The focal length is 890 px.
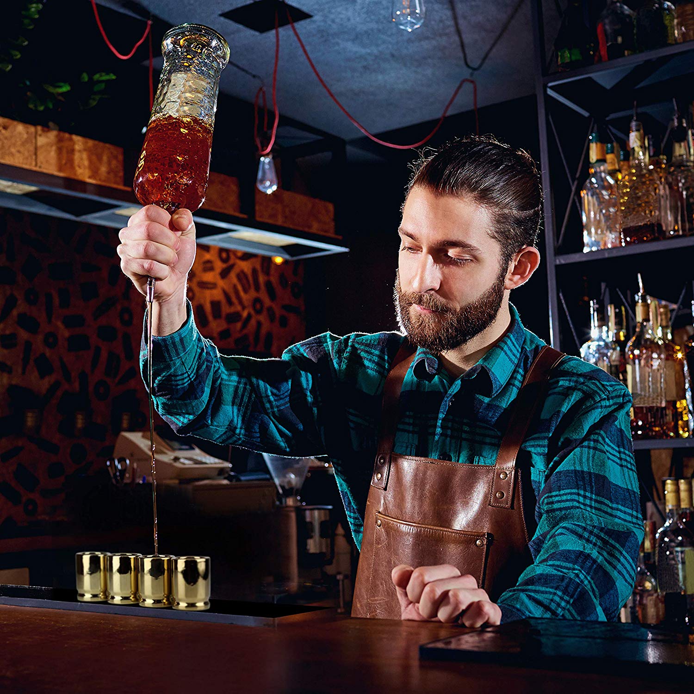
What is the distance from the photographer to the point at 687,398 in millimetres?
2279

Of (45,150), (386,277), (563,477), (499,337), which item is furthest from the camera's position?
(386,277)

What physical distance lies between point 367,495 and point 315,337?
0.33 metres

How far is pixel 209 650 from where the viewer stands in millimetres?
771

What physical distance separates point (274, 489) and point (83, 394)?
6.27 ft

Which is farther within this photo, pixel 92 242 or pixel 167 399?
pixel 92 242

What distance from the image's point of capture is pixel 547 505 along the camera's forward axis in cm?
129

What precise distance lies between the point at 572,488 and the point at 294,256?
3.52 m

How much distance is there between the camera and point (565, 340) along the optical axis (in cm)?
242

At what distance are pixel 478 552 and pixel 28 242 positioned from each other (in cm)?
432

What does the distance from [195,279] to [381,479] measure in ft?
15.2

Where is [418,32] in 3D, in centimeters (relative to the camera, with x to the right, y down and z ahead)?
(34, -149, 421)

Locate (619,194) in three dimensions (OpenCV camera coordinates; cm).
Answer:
(73, -41, 237)

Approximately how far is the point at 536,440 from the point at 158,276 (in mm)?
656

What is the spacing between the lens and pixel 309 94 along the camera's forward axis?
16.6 feet

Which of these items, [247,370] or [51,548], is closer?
[247,370]

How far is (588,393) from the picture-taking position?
1.42 metres

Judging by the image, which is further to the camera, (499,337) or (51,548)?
(51,548)

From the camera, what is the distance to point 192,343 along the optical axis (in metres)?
1.41

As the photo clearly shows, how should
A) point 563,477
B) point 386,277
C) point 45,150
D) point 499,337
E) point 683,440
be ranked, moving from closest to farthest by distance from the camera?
point 563,477 < point 499,337 < point 683,440 < point 45,150 < point 386,277

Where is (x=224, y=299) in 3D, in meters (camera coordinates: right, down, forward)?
(-0.86, -0.33, 6.20)

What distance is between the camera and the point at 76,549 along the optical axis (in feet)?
10.8

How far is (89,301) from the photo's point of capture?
5.41m
